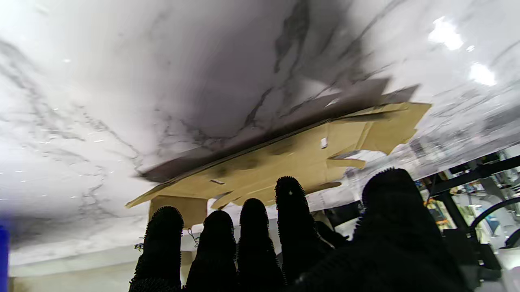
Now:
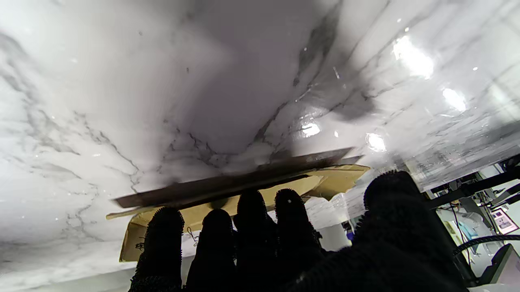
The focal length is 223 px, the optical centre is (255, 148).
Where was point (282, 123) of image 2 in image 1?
[271, 108]
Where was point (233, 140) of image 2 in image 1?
[224, 125]
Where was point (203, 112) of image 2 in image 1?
[191, 100]
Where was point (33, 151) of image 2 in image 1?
[43, 138]
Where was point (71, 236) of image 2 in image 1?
[89, 212]
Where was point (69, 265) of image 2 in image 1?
[91, 237]
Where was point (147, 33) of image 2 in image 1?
[126, 33]
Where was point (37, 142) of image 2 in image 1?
[45, 130]
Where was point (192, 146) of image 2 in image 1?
[185, 131]
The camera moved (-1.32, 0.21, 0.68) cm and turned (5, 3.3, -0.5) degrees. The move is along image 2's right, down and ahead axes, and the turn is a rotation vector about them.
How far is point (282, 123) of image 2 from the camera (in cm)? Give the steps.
In image 1: (271, 108)
Lens distortion: small
Corrected for the turn = (271, 108) rotated by (-5, -3.3, 0.5) degrees = (258, 128)
Parallax in x = 258 - 282 = -24 px
Pixels from centre = 258 - 255 = 3 px
Depth = (focal length · move right - pixels from centre · move ahead) / parallax = (223 · (-1.32) - 3 · 0.68) / (-24) = (-294.36 - 2.04) / (-24) = -296.4 / (-24) = 12.3 cm
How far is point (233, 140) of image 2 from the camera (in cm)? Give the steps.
In image 1: (224, 125)
Lens distortion: small
Corrected for the turn = (224, 125) rotated by (-5, -3.3, 0.5) degrees = (211, 144)
Parallax in x = 211 - 233 = -22 px
Pixels from centre = 211 - 255 = -44 px
Depth = (focal length · move right - pixels from centre · move ahead) / parallax = (223 · (-1.32) - (-44) · 0.68) / (-22) = (-294.36 - (-29.92)) / (-22) = -264.44 / (-22) = 12.0 cm
